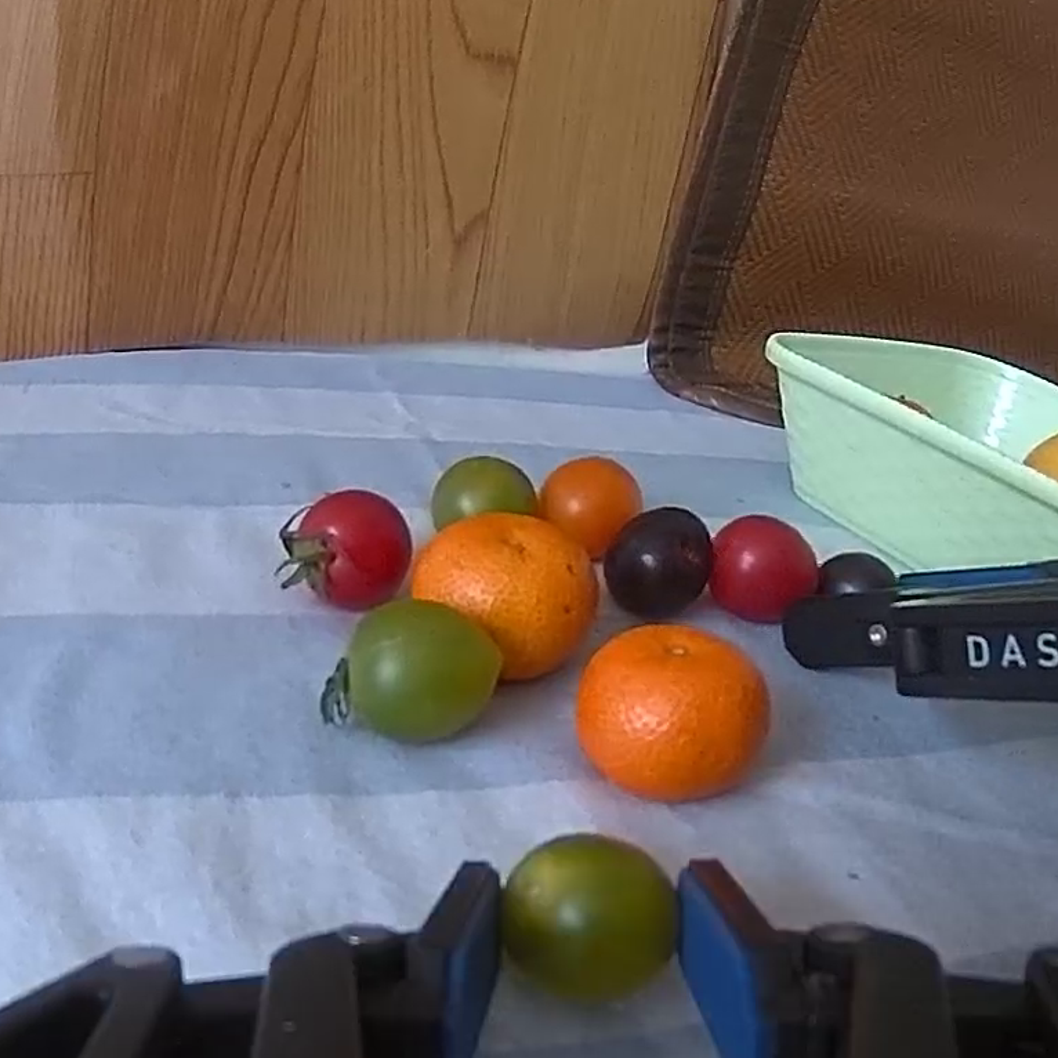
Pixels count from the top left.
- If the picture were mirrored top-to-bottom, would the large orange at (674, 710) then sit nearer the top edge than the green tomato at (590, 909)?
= no
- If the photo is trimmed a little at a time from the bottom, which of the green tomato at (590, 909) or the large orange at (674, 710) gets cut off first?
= the green tomato
